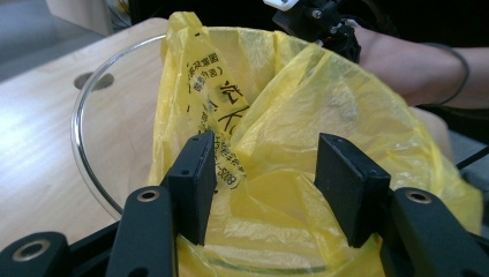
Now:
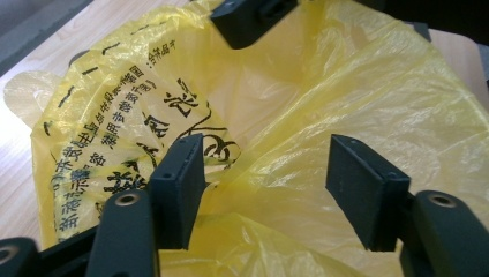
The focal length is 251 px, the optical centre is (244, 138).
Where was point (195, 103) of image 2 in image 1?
moved
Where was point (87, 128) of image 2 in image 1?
moved
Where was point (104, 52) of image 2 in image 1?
moved
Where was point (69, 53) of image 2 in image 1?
[78, 72]
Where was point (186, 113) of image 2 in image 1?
moved
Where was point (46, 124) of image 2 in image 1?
moved
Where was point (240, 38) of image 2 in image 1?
moved
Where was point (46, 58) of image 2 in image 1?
[56, 72]
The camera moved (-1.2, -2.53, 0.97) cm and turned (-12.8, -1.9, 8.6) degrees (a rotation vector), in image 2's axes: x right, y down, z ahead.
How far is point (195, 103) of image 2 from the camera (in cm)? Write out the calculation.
In image 1: it moved, so can't triangulate
Depth by eye ~ 13.6 cm
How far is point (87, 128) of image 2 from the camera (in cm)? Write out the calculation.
In image 1: it moved, so can't triangulate
Depth by eye ~ 10.2 cm
